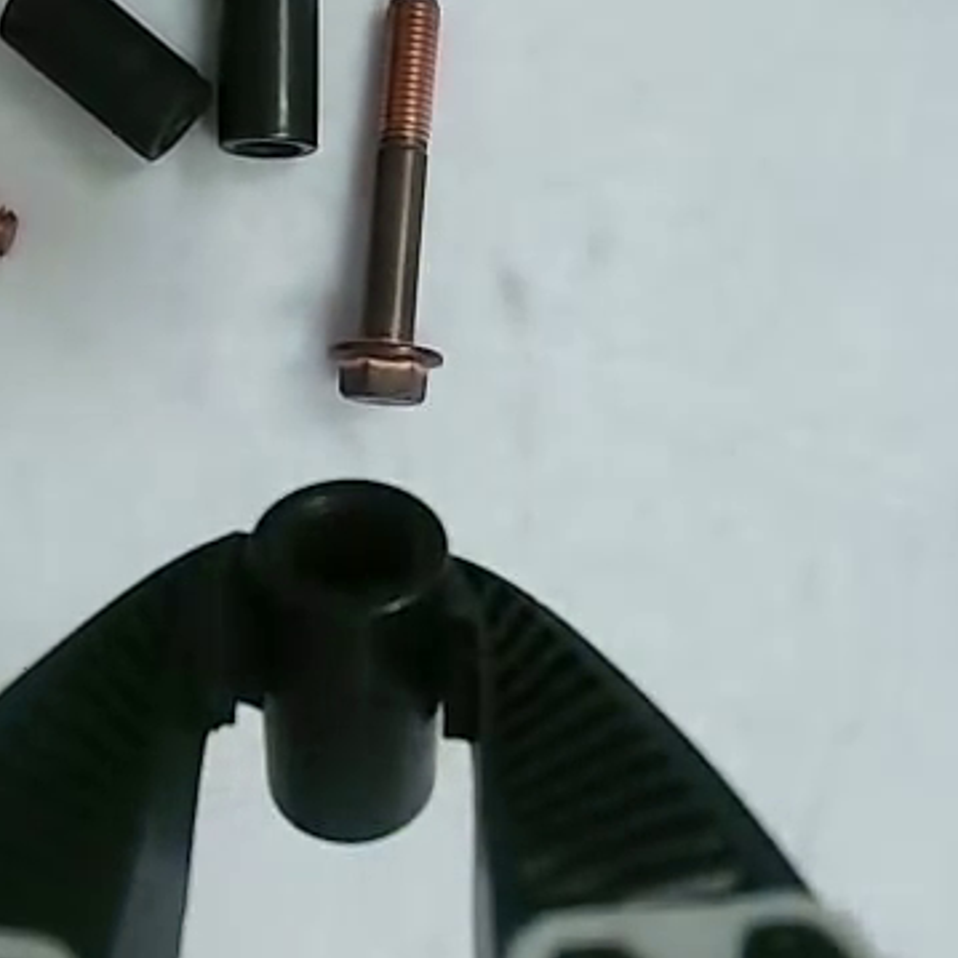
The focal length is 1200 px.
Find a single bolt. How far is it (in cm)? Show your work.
Position in the image: (401, 201)
Edge pixels: (386, 28), (386, 404)
Span in the image = 404 − 28 = 376 px
Actual span ≈ 6.9 cm
Distance from the camera = focal length × actual span ÷ span in the image = 1200 × 6.9 ÷ 376 = 22.0 cm
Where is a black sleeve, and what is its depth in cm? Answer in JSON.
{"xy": [350, 721], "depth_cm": 12.1}
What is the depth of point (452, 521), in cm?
22.2
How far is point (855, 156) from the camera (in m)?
0.228
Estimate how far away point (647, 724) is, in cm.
10.4
